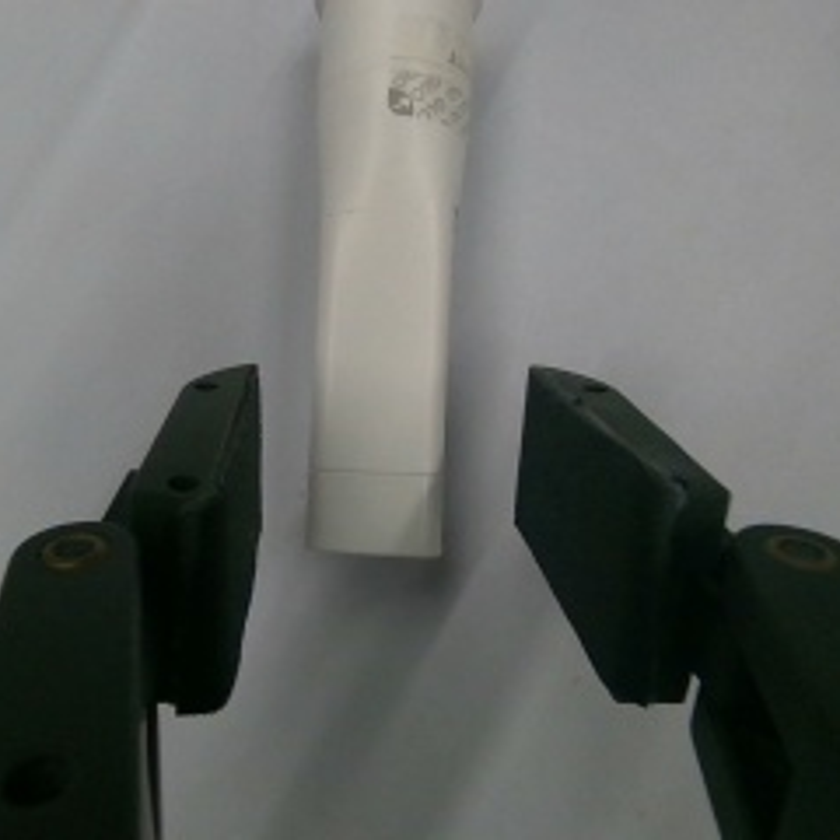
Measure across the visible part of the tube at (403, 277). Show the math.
Physical size ≈ 1.9 cm
Edges: (321, 276), (450, 278)
Size in pixels = √((450 - 321)² + (278 - 276)²) = 129 px
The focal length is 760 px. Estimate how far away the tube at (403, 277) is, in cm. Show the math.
Distance = focal length · physical size / size in pixels = 760 · 1.9 / 129 = 11.2 cm
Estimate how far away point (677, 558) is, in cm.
7.5
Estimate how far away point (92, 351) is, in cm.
13.7
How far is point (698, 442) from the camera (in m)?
0.126
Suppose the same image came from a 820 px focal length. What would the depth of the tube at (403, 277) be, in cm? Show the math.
Distance = focal length · physical size / size in pixels = 820 · 1.9 / 129 = 12.1 cm
